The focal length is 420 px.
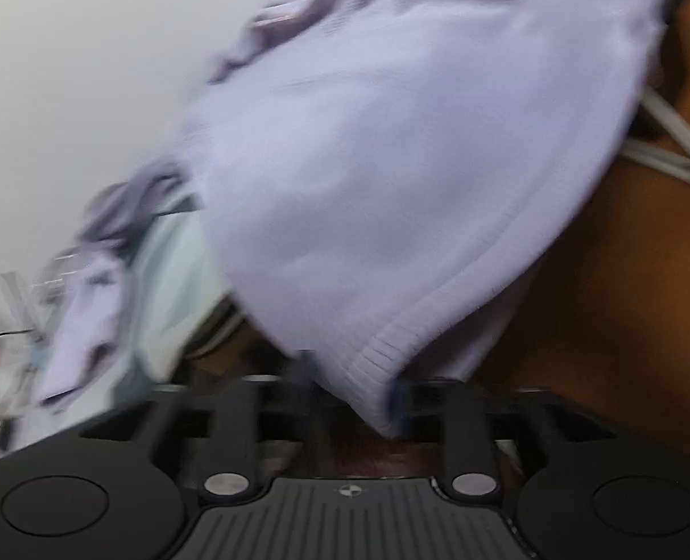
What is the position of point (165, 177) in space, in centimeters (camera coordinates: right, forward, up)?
(-20.7, 44.5, 11.7)

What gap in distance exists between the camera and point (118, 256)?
47.9 cm

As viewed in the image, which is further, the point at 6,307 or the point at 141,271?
the point at 6,307

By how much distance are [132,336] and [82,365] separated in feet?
0.297

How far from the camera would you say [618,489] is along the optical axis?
51 millimetres

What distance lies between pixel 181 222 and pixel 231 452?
1.077 feet

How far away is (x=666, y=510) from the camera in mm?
43

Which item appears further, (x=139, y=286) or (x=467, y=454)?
(x=139, y=286)

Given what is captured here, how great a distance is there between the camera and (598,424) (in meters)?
0.072

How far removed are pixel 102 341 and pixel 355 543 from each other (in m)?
0.356

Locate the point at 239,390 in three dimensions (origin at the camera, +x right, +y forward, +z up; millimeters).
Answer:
(-25, 97, -27)

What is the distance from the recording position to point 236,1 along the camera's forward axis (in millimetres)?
620

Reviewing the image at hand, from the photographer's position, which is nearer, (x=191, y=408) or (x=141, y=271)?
(x=191, y=408)

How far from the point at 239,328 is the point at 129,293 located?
209 mm

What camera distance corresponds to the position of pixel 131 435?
0.077 meters

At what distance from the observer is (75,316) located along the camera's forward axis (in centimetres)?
43.7

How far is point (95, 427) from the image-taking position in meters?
0.072
